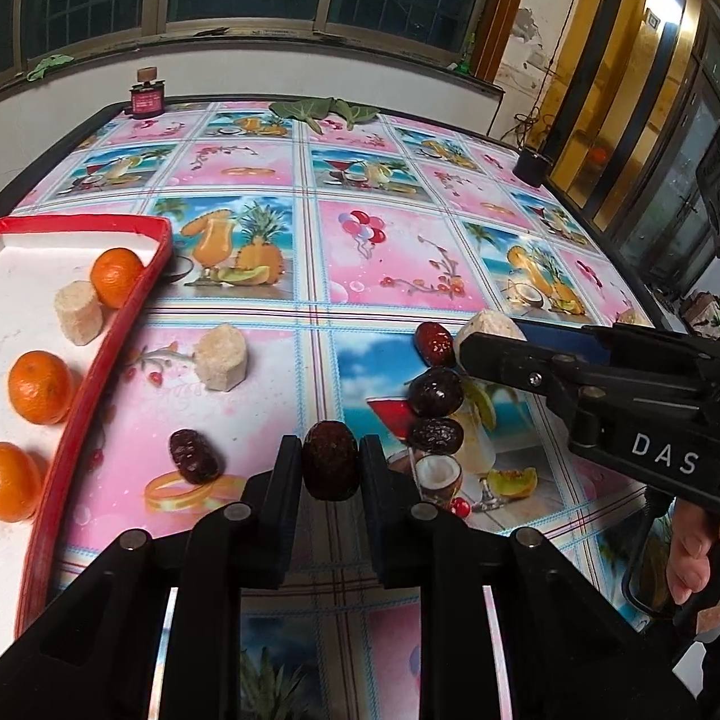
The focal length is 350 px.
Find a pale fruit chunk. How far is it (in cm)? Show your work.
Position in the image: (222, 346)
Endpoints: (220, 325), (220, 390)
Size in pixels = 390 - 325 = 65 px
True size ≈ 3.2 cm
Distance from the camera = focal length * true size / size in pixels = 350 * 3.2 / 65 = 17.2 cm
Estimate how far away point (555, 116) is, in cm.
100.4
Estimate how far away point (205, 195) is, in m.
0.274
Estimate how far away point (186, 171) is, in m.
0.298
